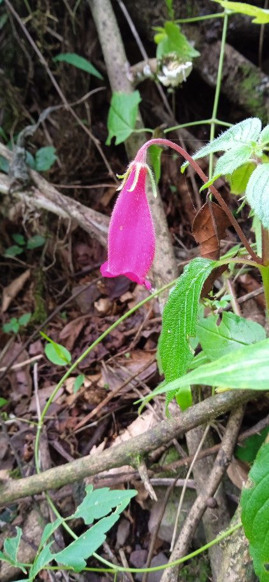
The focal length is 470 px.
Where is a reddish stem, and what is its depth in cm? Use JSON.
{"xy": [205, 179], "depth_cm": 17.7}
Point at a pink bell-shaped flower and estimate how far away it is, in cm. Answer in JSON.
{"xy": [131, 229], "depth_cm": 19.0}
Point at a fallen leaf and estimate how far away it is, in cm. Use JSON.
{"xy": [210, 229], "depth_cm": 19.6}
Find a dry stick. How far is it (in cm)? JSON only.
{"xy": [185, 485], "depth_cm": 24.0}
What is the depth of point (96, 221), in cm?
34.1
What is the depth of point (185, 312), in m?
0.175
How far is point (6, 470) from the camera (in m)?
0.308
